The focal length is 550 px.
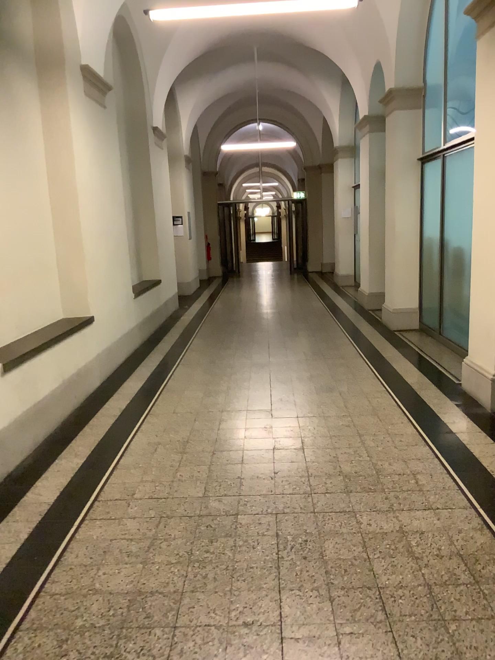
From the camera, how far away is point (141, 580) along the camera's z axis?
235 cm

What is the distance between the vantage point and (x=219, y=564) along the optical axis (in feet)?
7.97

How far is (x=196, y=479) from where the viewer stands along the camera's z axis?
3.27 m

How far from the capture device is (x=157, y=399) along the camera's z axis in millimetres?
4770

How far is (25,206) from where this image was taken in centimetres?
438

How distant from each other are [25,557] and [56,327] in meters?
2.38

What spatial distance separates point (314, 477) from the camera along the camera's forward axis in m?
3.23

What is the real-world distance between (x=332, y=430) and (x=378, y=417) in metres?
0.44

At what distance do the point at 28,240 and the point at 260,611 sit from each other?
11.2 feet

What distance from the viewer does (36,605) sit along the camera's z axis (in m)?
2.24

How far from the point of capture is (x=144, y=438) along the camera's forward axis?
12.9 ft

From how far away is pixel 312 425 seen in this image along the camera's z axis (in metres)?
4.04

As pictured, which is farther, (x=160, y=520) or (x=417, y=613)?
(x=160, y=520)

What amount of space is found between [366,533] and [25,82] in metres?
4.22

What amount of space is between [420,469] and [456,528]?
0.63 m

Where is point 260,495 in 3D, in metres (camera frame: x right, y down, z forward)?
(0.08, 0.96, 3.05)

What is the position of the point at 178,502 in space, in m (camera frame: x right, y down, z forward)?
(-0.38, 0.99, 3.00)

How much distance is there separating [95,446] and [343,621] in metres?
2.30

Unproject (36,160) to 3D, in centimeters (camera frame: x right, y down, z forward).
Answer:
(-173, -134, 450)
